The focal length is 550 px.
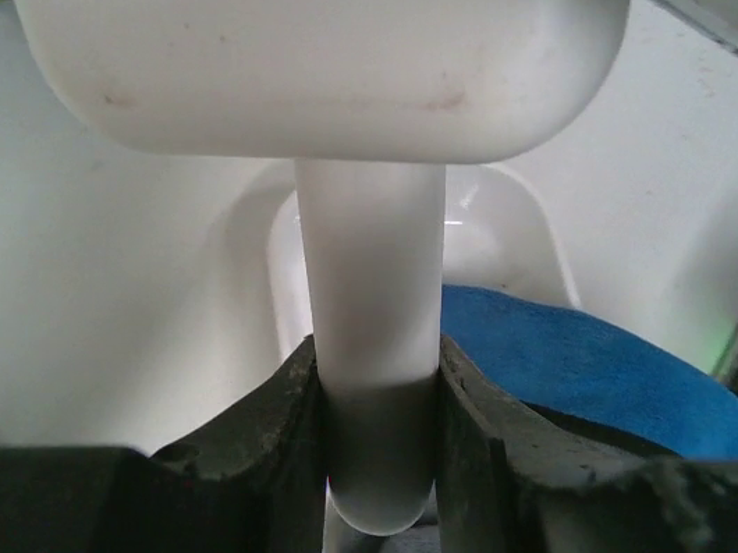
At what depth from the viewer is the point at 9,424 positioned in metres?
0.30

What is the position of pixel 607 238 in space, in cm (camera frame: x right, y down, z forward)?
(16.5, -2.6, 38.0)

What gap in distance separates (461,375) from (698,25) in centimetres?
48.0

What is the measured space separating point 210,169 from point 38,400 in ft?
0.57

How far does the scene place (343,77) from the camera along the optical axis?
0.211 ft

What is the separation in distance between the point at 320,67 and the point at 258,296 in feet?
0.93

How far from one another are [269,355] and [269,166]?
127 mm

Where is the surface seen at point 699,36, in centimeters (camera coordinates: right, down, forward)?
(26.7, -19.4, 44.3)

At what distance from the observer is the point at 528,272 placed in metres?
0.36

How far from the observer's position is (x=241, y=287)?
0.34 m

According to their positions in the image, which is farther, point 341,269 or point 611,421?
point 611,421

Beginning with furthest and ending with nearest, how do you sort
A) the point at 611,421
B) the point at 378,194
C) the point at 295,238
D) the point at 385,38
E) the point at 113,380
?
the point at 295,238
the point at 113,380
the point at 611,421
the point at 378,194
the point at 385,38

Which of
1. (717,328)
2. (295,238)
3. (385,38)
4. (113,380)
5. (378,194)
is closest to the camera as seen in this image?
(385,38)

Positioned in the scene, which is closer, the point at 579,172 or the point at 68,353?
the point at 68,353

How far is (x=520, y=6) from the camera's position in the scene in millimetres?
60

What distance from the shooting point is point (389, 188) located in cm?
8.4

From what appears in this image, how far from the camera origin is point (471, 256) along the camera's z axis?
14.28 inches

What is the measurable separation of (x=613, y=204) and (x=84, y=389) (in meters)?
0.36

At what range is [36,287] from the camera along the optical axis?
320mm

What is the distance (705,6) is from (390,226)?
50.5 cm

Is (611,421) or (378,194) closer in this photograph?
(378,194)

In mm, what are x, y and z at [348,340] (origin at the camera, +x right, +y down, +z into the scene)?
(-4, 11, 98)

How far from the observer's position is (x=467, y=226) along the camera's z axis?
1.208ft
